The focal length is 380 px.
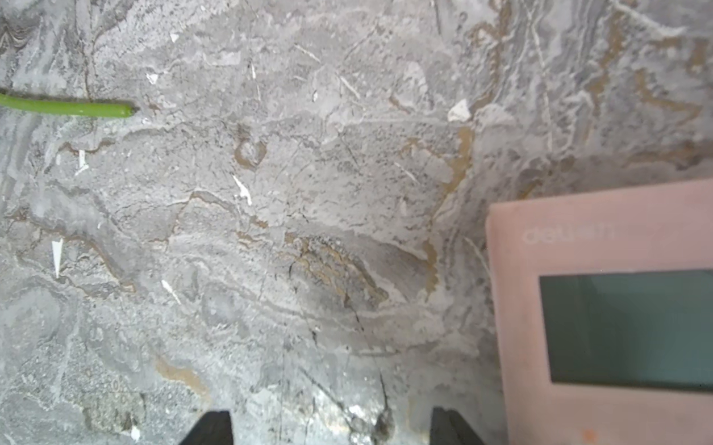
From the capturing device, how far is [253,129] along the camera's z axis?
14.3 centimetres

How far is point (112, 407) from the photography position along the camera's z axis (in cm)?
17.8

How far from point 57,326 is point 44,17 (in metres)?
0.158

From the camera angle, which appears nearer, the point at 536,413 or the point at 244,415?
the point at 536,413

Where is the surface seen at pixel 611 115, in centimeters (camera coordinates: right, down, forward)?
(6.4, -2.6, 10.0)

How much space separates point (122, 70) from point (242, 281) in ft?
0.372

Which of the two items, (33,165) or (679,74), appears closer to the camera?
(679,74)

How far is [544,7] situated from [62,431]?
274 mm

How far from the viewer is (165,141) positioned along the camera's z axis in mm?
162

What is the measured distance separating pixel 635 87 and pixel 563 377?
0.068 meters

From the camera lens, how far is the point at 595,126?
10.1 cm

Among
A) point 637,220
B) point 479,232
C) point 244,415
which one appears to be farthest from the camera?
point 244,415

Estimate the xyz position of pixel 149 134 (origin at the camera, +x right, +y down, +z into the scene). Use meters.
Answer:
(-0.094, -0.037, 0.166)

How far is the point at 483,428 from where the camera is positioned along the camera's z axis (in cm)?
11.3

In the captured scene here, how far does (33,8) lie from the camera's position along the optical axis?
7.94 inches

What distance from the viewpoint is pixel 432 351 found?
0.119 m

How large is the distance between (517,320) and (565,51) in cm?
6.7

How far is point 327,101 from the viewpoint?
0.131 metres

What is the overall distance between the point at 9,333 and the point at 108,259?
102 mm

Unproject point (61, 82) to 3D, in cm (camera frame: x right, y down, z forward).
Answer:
(-15.8, -7.0, 19.2)

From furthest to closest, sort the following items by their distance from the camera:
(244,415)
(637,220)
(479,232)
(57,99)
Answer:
(57,99) > (244,415) > (479,232) > (637,220)

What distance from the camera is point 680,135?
9.5 centimetres

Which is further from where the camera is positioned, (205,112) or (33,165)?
(33,165)
